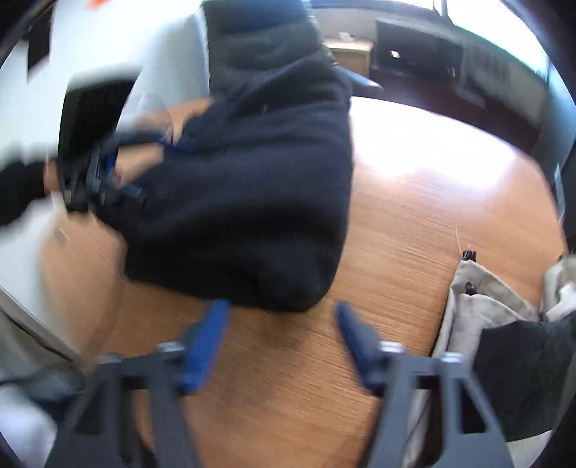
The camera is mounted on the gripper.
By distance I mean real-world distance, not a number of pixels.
What's the straight distance from the point at (209, 277) over to the point at (163, 328)? No need to be exact.
Answer:
I get 4 inches.
What's the straight distance from the point at (141, 336) over to the point at (409, 225)? No need to be exact.
Answer:
I get 16 inches.
What's the straight distance from the point at (383, 385) over to the point at (350, 265)? No need to be exact.
Answer:
I get 8 inches.
Which of these is closer to the viewer: the point at (383, 385) or the point at (163, 328)?
Answer:
Going with the point at (383, 385).
In this image, which is closer: the point at (409, 225) or the point at (189, 98)?
Answer:
That's the point at (409, 225).
distance from camera to the point at (141, 336)? No need to be exact.
Answer:
I'd say 10 inches.
For this image, determine the depth of the point at (209, 277). No need to be exact.
Answer:
10 inches, roughly.
Please report the distance between the lens and the point at (350, 265). No need to be exact.
Answer:
It's 10 inches away.
